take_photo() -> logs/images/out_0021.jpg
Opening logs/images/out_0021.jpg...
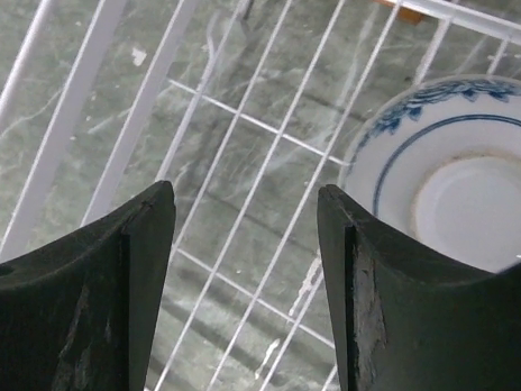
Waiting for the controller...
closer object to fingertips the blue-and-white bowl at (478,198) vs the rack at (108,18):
The blue-and-white bowl
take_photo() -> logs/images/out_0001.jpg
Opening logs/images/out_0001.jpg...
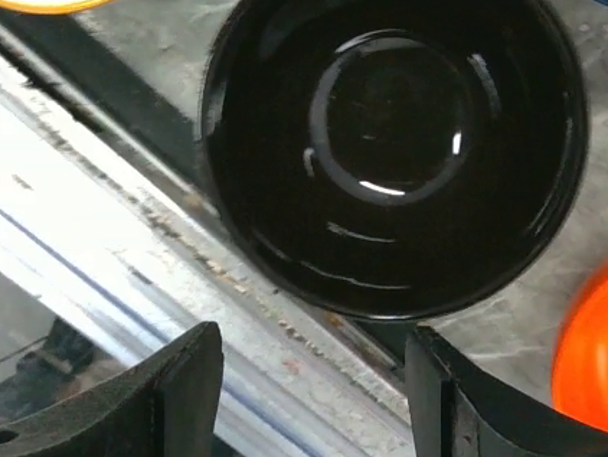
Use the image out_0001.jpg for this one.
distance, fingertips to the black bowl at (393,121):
93 mm
